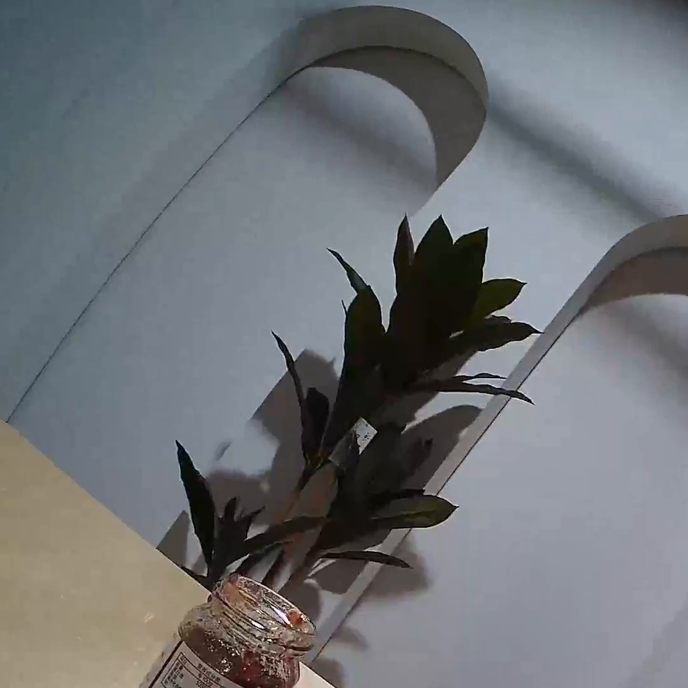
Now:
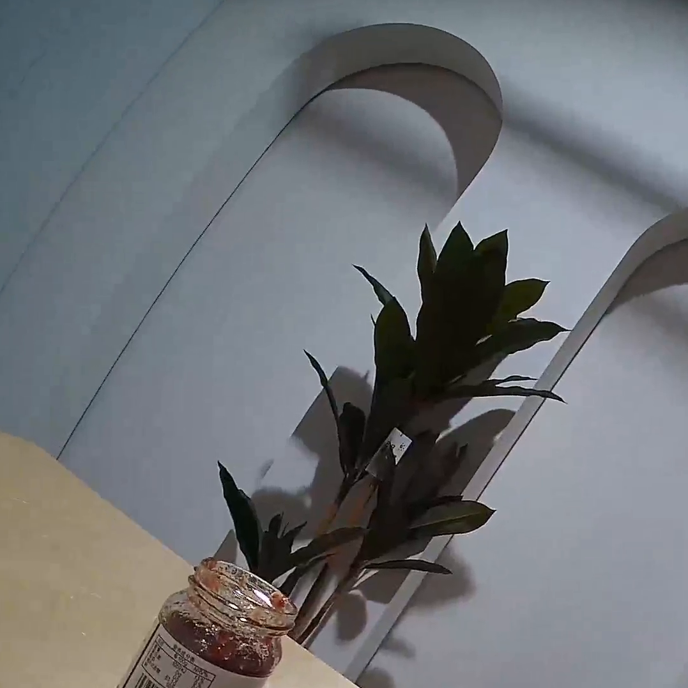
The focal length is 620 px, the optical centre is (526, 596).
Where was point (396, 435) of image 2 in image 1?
[361, 425]
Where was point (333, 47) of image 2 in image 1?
[319, 25]
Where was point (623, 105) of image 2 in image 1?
[608, 111]
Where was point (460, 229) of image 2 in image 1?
[440, 222]
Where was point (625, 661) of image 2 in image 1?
[577, 661]
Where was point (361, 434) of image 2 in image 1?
[325, 421]
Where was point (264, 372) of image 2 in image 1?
[226, 350]
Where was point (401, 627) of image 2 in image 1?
[354, 618]
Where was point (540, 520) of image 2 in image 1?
[501, 518]
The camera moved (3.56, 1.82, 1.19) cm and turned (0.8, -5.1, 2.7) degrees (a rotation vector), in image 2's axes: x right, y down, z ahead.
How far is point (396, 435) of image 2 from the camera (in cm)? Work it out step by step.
Match in image 1: (361, 425)
Lens distortion: small
Corrected for the turn = (361, 425) rotated by (-0.8, 5.1, -2.7) degrees = (412, 444)
Shift in x = 412 − 396 = 16 px
Pixels from centre = 412 − 526 = -114 px
Depth = (focal length × move right − pixels from centre × move ahead) / shift = (620 × 3.56 − (-114) × 1.19) / 16 = (2207.2 − (-135.66)) / 16 = 2342.86 / 16 = 146.4 cm
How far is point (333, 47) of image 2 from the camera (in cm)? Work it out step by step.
Match in image 1: (319, 25)
Lens distortion: too large to triangulate
Depth ≈ 173.6 cm
